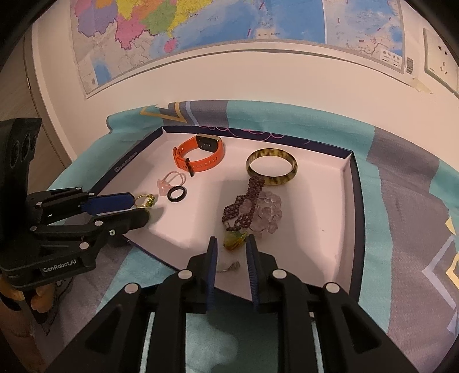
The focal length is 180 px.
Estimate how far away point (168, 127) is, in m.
0.273
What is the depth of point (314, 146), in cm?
19.4
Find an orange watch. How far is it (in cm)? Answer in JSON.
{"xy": [209, 143], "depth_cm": 23.3}
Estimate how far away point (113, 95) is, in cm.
38.4
